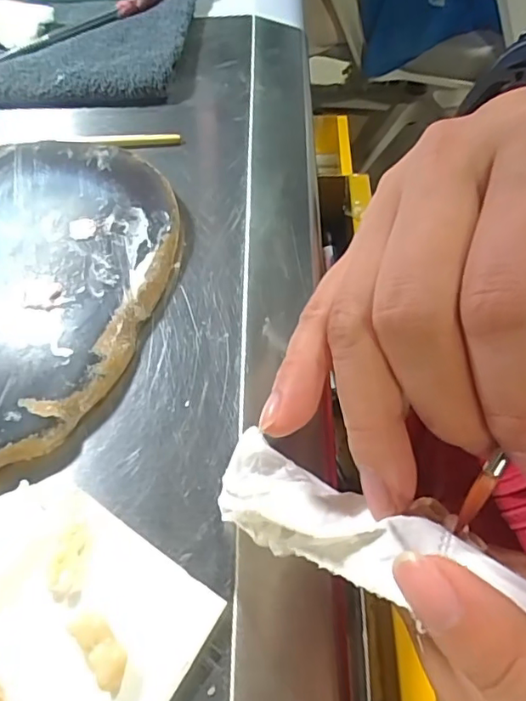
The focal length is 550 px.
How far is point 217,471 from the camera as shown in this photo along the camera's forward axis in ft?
0.59

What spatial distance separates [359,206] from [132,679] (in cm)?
35.0

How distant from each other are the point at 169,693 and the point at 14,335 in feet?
0.41

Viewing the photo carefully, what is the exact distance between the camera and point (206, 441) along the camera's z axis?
0.18 metres

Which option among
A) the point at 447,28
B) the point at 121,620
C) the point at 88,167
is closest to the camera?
the point at 121,620

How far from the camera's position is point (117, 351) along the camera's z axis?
19.6 centimetres

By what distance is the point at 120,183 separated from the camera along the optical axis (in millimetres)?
236

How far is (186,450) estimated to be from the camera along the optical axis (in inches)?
7.24

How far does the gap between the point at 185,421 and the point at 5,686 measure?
0.09 metres

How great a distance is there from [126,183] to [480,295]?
0.17 meters

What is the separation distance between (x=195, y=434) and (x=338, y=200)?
0.32 m

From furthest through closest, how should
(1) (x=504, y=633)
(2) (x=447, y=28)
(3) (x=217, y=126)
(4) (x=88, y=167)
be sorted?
(2) (x=447, y=28)
(3) (x=217, y=126)
(4) (x=88, y=167)
(1) (x=504, y=633)

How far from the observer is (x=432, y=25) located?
1.04 m

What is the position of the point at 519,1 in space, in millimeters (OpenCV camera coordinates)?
(472, -647, 1019)

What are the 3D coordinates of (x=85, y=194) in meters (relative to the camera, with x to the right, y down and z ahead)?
(-0.077, -0.068, 0.233)

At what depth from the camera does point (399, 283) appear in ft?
0.41

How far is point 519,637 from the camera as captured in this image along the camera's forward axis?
0.10 m

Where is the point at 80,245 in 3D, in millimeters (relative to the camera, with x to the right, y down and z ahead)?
(-74, -42, 218)

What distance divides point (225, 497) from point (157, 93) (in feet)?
0.70

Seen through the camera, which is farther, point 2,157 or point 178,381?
point 2,157

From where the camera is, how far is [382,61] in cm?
109.8

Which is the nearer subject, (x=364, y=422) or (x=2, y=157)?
(x=364, y=422)

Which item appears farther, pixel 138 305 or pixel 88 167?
pixel 88 167
